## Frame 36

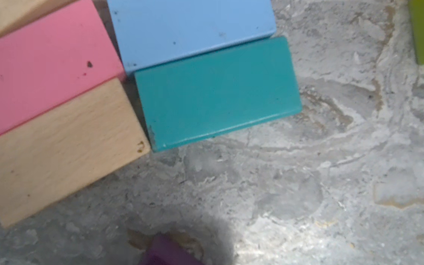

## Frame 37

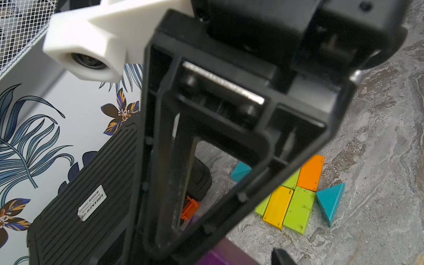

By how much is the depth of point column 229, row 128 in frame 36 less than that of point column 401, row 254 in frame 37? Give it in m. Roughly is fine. 0.16 m.
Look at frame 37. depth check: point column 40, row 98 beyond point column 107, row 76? Yes.
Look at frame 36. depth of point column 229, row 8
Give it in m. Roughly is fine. 0.10 m.
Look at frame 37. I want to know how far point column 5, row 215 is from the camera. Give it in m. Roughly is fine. 0.47 m.
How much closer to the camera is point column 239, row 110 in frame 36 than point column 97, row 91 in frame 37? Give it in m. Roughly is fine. 0.48 m.
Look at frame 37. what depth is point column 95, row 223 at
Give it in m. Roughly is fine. 0.39 m.
